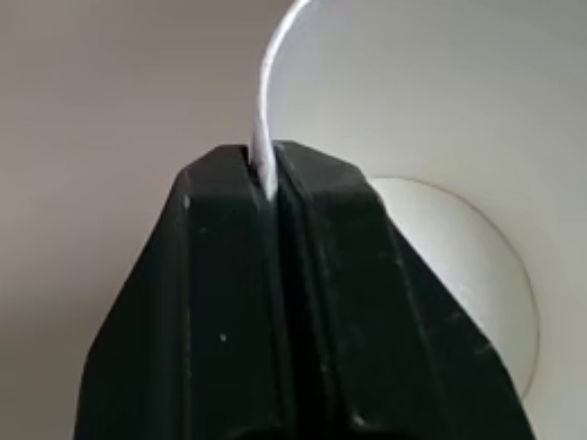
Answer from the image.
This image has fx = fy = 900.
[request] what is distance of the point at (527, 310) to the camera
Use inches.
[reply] 6.2 in
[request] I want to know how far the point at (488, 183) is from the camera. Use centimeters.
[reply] 15.2 cm
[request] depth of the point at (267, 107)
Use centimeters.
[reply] 9.0 cm
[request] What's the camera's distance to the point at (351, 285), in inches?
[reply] 2.7 in
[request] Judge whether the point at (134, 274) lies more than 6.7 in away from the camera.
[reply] No
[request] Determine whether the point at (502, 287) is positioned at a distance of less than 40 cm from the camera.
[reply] Yes
